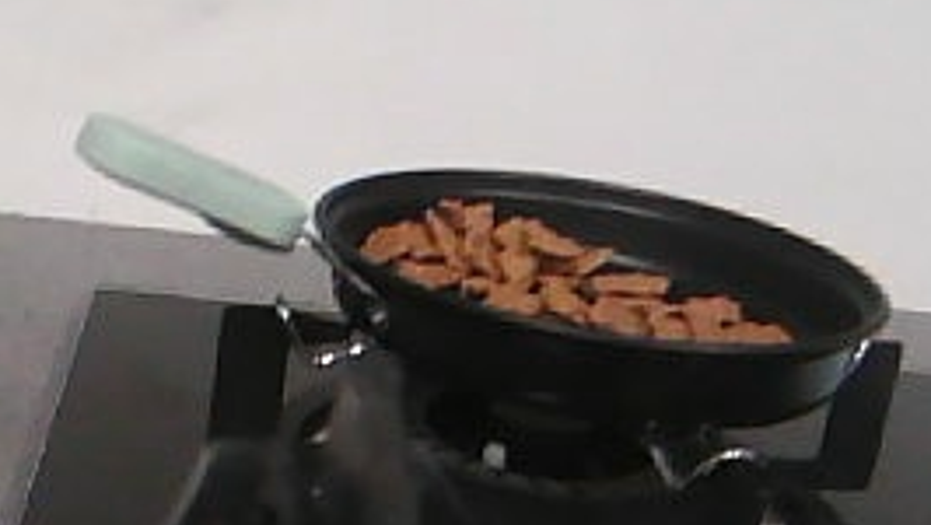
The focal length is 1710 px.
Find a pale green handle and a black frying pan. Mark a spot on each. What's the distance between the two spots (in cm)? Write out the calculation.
Pale green handle: at (250, 208), depth ≈ 43.2 cm
Black frying pan: at (663, 390), depth ≈ 42.4 cm
Offset across the image ≈ 11.2 cm
Depth offset = 43.2 - 42.4 = 0.8 cm
Distance = √(offset across the image² + depth offset²) = √(11.2² + 0.8²) = 11.2 cm
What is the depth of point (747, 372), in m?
0.425
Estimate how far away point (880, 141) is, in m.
0.769
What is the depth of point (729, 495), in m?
0.415
